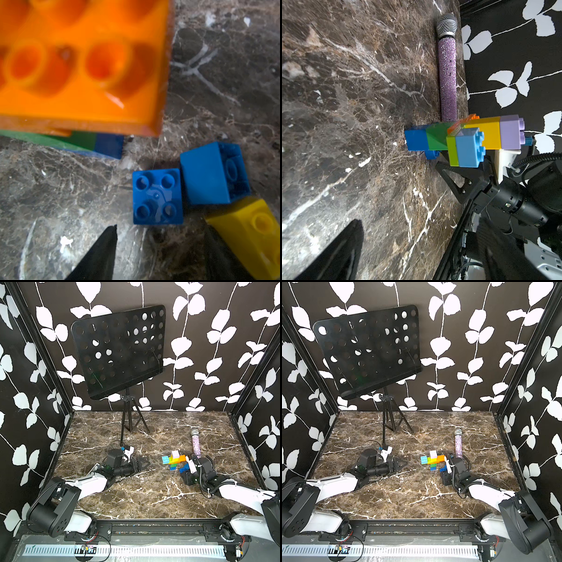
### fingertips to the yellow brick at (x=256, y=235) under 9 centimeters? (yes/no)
yes

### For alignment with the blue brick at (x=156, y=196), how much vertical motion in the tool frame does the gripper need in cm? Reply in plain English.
The TCP, moving up or down in the tool frame to center on the blue brick at (x=156, y=196), needs to go 1.6 centimeters up.

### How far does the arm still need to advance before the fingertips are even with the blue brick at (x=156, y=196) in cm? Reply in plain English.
Counting only the direction the gripper points, the blue brick at (x=156, y=196) is ahead of the jaw tips by 1.2 centimeters.

